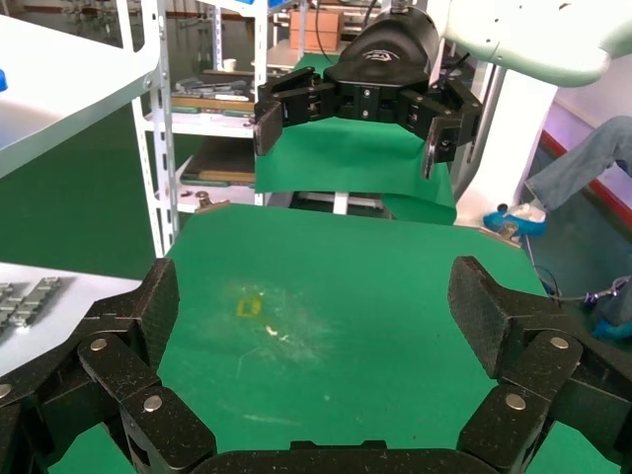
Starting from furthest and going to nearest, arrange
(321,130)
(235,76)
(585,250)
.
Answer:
(585,250), (235,76), (321,130)

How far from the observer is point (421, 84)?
0.309 meters

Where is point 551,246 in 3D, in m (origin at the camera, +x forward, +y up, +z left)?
(2.330, -0.050, -1.221)

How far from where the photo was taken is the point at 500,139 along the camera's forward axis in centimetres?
190.4

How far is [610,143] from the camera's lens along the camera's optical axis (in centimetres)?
172.6

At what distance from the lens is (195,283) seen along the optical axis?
0.595m

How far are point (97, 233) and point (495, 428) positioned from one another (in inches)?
82.95

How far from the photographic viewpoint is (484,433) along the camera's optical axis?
3.14 inches

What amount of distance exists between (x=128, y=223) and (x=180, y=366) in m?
1.711

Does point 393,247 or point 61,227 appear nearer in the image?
point 393,247

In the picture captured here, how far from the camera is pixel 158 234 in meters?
1.683

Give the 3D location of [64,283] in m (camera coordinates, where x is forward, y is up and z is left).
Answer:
(0.708, -0.081, 0.435)

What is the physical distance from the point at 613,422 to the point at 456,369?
0.452 meters

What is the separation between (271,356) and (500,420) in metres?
0.444

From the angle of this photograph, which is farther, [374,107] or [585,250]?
[585,250]

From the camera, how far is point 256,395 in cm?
45.9

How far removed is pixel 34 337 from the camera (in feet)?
1.976

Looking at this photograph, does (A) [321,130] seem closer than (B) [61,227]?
Yes

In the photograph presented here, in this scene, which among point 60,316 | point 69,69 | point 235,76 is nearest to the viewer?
point 69,69

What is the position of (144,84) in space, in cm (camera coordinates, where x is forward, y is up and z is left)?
(51.1, 18.7, 21.0)

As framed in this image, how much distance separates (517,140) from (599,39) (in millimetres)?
1493

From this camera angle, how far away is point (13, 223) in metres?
1.913

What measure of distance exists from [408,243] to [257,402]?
399 millimetres
